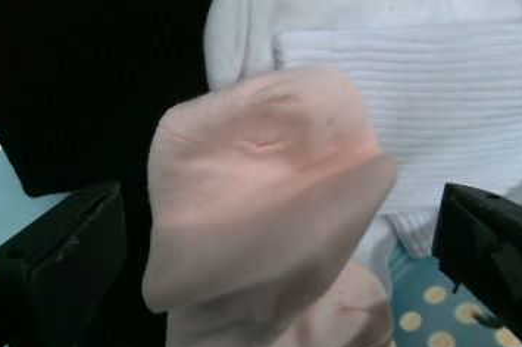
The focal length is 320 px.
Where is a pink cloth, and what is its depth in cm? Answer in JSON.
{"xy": [272, 172], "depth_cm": 11.0}
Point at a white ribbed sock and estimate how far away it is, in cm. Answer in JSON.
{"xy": [459, 84], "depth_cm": 11.2}
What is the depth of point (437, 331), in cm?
11.9
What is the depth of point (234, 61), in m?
0.100
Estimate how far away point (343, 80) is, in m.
0.099
